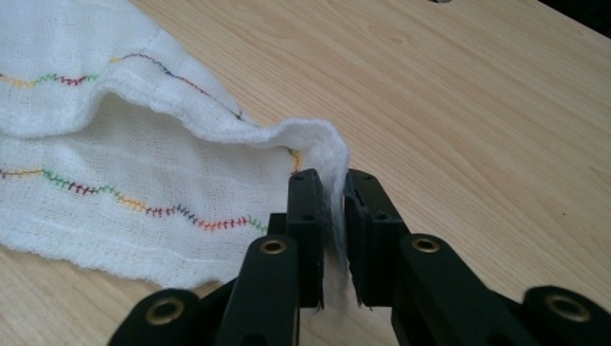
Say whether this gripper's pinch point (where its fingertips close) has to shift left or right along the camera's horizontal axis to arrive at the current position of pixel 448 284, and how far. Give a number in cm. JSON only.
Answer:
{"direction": "right", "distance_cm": 1.7}

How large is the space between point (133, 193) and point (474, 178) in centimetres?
17.9

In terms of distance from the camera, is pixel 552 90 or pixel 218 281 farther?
pixel 552 90

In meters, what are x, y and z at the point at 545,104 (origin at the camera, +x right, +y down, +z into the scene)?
(0.180, -0.051, 0.233)

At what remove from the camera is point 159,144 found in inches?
5.51

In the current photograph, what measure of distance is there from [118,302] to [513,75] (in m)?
0.293

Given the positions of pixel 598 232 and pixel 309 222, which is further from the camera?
pixel 598 232

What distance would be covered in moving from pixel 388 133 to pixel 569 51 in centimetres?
22.5

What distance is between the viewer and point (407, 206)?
0.542 ft

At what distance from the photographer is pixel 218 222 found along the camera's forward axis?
12.7 cm

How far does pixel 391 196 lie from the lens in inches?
6.56

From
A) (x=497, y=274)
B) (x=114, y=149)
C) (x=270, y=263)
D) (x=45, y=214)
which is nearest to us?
(x=270, y=263)

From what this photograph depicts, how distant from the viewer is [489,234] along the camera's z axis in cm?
16.7

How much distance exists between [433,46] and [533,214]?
0.140m

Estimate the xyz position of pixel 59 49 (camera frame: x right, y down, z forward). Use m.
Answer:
(-0.119, -0.060, 0.151)

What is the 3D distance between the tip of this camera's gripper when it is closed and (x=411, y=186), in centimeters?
7.8

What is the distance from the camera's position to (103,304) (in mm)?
118

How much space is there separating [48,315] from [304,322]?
95 millimetres

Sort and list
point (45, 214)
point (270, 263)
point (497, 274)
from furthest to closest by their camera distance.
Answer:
1. point (497, 274)
2. point (45, 214)
3. point (270, 263)

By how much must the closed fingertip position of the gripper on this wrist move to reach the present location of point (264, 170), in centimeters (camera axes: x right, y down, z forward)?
(-2.8, -0.7, 3.7)

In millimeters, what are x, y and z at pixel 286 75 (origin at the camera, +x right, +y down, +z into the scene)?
(-12, -60, 194)

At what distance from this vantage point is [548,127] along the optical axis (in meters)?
0.220

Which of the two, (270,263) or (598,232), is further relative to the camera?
(598,232)

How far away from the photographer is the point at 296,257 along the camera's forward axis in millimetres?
65

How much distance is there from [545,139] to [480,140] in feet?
0.178

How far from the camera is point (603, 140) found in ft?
0.739

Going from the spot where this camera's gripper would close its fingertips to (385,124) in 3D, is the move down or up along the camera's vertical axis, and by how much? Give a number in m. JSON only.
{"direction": "up", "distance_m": 0.036}
